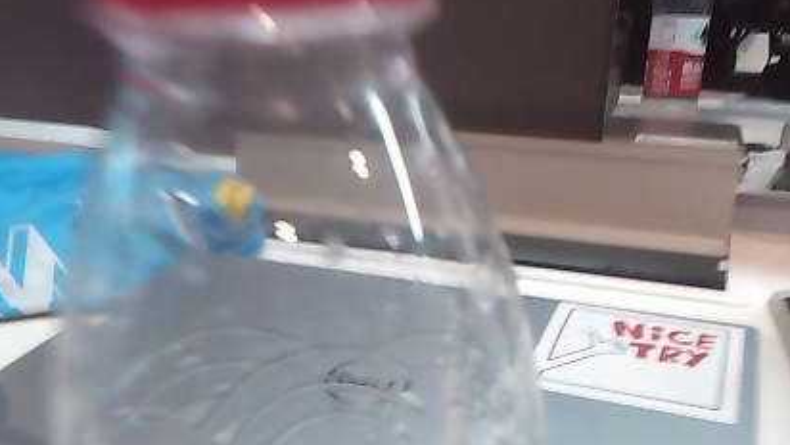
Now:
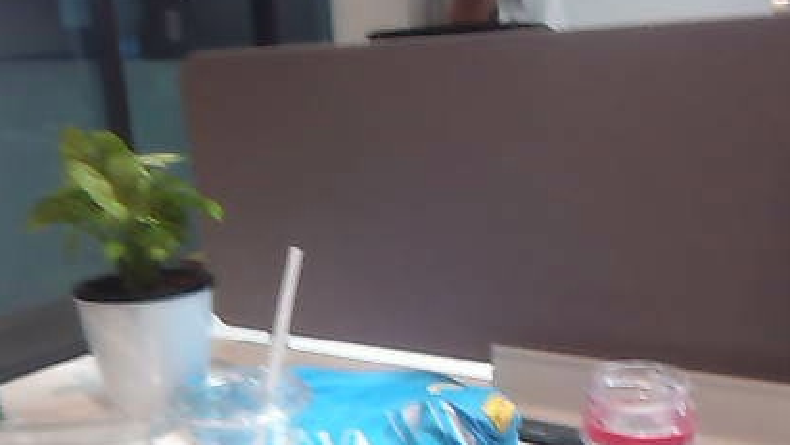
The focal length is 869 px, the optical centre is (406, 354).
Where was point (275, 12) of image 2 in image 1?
out of view
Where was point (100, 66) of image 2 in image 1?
out of view
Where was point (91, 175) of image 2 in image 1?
out of view
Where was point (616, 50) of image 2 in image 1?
out of view
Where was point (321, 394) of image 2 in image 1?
out of view
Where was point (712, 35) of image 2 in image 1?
out of view
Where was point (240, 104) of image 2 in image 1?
out of view
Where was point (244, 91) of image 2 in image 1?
out of view
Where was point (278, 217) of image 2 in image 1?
out of view
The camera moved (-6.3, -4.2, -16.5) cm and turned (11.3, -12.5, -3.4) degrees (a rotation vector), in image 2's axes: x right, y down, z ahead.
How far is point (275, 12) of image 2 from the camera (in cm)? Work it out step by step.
In image 1: out of view, so can't triangulate
Depth ≈ 365.6 cm
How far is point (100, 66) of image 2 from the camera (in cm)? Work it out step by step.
In image 1: out of view, so can't triangulate
Depth ≈ 331.8 cm
